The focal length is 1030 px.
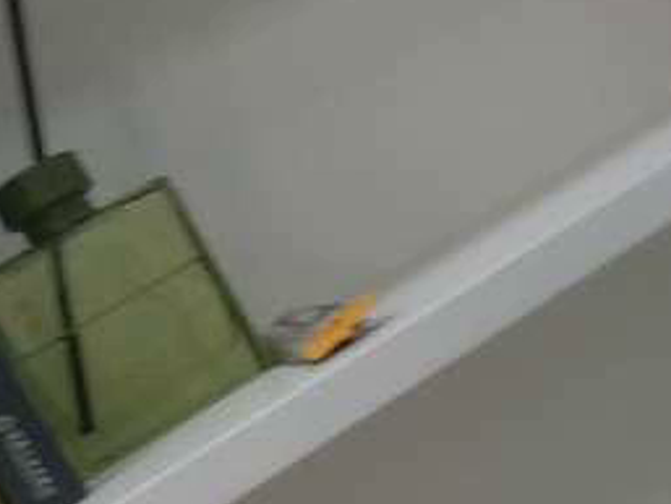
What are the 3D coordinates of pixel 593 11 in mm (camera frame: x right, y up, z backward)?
(150, 140, -642)

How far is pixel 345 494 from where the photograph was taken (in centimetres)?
54.7

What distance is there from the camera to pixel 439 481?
0.57 m

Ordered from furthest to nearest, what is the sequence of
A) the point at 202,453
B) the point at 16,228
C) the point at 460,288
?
the point at 16,228 → the point at 460,288 → the point at 202,453

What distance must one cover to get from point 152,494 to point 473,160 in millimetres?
363

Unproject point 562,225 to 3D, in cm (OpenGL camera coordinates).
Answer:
(7.2, 0.8, -34.3)

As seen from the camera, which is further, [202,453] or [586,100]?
[586,100]

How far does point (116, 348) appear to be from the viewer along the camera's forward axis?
1.316 feet

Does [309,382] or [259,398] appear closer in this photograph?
[309,382]

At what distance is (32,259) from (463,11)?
32.0 centimetres

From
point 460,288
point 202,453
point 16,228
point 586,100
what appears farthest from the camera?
point 586,100

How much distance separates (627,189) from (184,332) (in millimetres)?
174

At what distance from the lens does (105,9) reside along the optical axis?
0.55 meters

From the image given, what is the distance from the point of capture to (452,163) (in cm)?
59.8

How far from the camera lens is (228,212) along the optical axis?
21.70 inches

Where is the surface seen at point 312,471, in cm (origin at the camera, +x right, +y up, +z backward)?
(-1.3, -11.7, -54.3)

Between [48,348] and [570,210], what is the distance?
0.659 feet

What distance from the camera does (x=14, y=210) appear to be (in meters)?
0.40

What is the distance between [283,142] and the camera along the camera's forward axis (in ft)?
1.86

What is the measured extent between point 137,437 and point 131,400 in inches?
0.58

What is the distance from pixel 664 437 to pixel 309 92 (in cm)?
28.9

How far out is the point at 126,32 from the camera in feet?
1.80

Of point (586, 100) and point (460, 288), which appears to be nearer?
point (460, 288)
